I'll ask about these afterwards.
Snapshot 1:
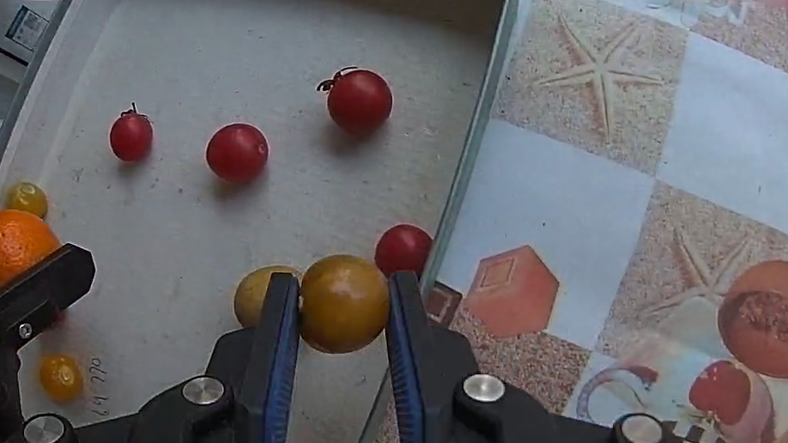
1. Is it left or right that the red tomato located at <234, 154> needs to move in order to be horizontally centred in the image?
right
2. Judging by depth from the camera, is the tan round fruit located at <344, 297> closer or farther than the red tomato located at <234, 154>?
closer
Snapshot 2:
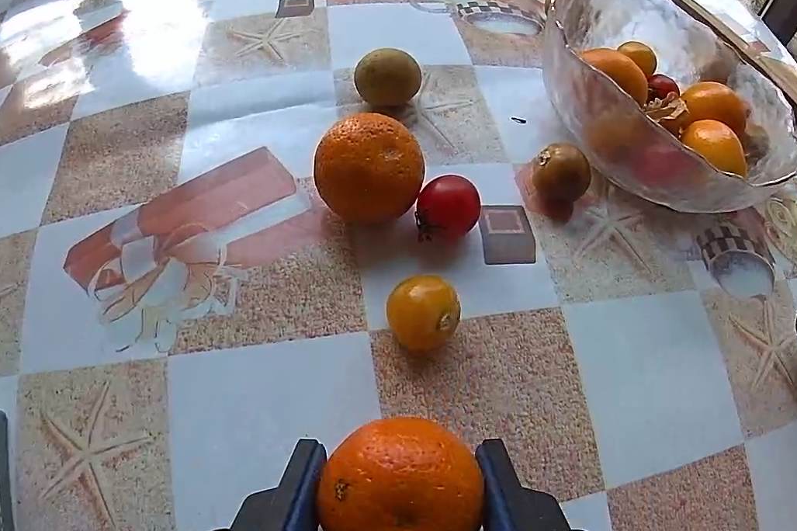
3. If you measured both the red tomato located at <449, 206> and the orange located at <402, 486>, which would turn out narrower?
the red tomato
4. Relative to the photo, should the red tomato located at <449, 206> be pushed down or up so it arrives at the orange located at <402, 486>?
down
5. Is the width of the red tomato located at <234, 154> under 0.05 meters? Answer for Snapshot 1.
yes
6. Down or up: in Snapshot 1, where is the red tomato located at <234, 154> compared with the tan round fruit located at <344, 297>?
up
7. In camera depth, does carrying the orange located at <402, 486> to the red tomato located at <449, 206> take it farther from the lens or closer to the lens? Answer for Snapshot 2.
farther
